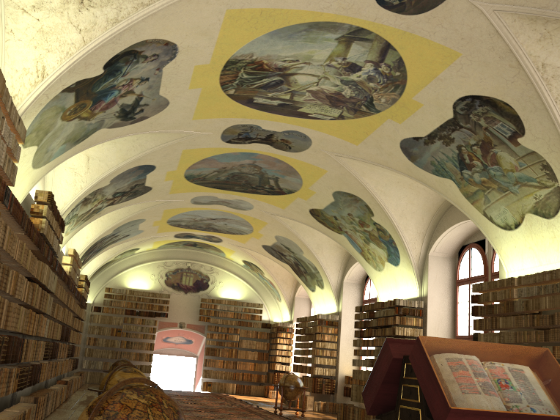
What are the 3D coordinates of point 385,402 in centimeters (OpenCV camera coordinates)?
(103, 186, 638)

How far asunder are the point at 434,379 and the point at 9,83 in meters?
8.03

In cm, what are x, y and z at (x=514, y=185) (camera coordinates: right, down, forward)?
(497, -53, 1389)

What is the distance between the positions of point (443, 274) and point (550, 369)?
14406 mm

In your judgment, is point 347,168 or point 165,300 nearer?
point 347,168

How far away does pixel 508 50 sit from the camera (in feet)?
35.8

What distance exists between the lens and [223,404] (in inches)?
980

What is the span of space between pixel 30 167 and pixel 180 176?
28.1 ft

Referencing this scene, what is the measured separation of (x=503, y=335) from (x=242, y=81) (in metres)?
7.64

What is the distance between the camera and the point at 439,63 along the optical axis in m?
12.0

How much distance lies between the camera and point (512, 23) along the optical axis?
10.3 m

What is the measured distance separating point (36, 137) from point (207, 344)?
2516 cm

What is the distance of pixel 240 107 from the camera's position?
1523 centimetres

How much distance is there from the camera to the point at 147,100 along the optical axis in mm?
13522

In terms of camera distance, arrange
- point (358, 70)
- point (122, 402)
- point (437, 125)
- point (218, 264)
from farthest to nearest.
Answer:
1. point (218, 264)
2. point (437, 125)
3. point (358, 70)
4. point (122, 402)

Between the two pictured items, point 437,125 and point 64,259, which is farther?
point 64,259

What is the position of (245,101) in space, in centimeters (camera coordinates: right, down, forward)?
(-80, -249, 1487)

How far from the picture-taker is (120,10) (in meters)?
9.75

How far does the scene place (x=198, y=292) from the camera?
35.6 meters

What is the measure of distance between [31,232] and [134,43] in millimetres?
4049

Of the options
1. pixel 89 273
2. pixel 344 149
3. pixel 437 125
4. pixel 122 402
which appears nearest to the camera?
pixel 122 402

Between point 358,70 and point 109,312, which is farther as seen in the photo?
point 109,312

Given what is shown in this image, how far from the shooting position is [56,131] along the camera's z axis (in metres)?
12.2
